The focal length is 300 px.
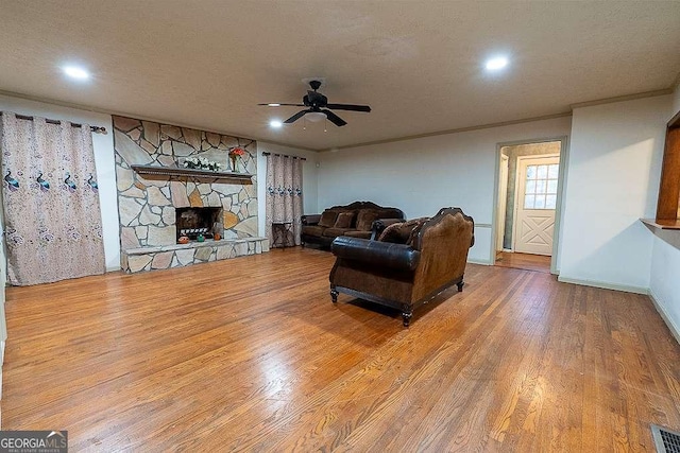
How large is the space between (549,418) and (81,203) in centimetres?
582

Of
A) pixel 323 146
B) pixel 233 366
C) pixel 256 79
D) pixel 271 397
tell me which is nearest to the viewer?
pixel 271 397

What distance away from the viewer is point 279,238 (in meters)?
7.36

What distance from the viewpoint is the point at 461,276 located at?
3.88 meters

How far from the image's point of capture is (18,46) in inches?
103

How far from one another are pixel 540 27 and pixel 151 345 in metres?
3.91

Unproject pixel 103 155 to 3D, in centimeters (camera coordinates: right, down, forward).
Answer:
(-368, -111, 468)

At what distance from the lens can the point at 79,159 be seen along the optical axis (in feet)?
14.4

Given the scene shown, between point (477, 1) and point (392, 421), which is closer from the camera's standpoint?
point (392, 421)

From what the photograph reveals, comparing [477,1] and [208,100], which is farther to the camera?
[208,100]

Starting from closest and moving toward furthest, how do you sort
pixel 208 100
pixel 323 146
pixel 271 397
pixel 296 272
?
pixel 271 397 < pixel 208 100 < pixel 296 272 < pixel 323 146

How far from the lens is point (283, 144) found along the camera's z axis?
23.9 feet

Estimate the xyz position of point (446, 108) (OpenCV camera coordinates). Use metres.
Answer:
(1.55, -1.71, 4.37)

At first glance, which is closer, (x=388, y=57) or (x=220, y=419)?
(x=220, y=419)

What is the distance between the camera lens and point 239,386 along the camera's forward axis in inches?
73.4

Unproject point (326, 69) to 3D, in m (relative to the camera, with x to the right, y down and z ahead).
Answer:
(-0.14, -1.61, 3.07)

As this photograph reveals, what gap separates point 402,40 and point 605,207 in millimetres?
3591

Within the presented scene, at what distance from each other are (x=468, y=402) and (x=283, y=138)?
605 centimetres

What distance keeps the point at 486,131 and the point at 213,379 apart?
5521 mm

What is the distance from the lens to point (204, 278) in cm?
439

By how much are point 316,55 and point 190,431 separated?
295 centimetres

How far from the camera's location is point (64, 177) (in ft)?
13.9

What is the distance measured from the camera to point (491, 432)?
1514mm
